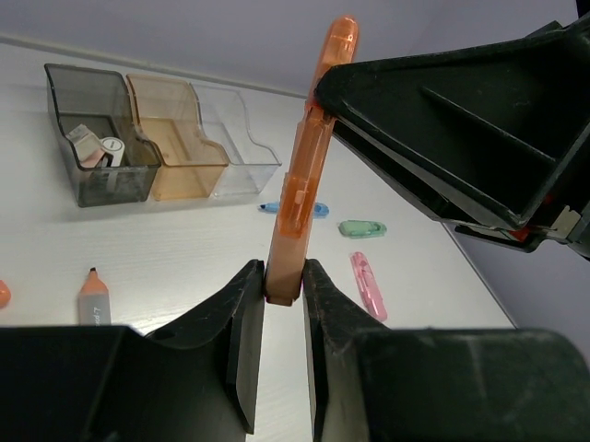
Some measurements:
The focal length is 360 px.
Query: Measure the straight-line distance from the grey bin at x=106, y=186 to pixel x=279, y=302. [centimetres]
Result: 31.0 cm
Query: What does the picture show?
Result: Black gripper fingers hold an upright orange marker that a second black jaw also touches, above a white table with colourful markers and three translucent bins.
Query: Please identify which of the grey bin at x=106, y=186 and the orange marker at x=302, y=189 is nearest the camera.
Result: The orange marker
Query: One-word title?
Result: Markers
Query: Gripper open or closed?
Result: Closed on an orange object
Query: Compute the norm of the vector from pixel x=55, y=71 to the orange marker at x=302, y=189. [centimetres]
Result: 41.0 cm
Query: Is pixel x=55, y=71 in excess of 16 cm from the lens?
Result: Yes
